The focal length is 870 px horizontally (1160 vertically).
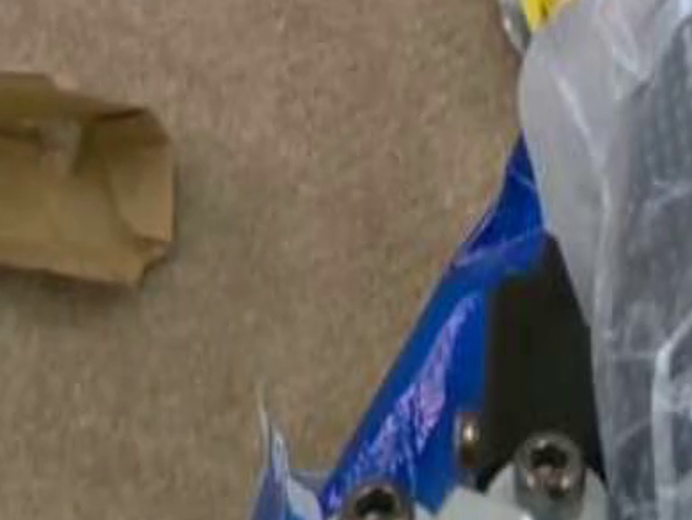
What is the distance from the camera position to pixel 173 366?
42.3 centimetres

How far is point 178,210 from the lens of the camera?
44.6 cm

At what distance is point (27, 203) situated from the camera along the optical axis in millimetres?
440

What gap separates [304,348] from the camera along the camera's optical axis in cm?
42.5

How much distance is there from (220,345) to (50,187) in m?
0.10

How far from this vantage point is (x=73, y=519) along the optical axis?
0.40 m

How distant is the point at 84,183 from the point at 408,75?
6.46 inches

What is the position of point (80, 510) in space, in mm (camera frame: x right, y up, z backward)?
(-111, -81, -405)

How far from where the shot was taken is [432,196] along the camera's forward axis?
448mm

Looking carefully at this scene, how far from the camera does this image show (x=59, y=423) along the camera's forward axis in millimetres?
416

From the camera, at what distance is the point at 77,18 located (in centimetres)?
48.0

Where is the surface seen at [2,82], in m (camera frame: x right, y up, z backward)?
(-0.140, 0.056, -0.398)

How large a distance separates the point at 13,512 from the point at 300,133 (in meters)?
0.18

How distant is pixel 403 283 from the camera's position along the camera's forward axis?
17.10 inches

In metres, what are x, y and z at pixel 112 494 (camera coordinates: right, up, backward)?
(-0.099, -0.077, -0.407)
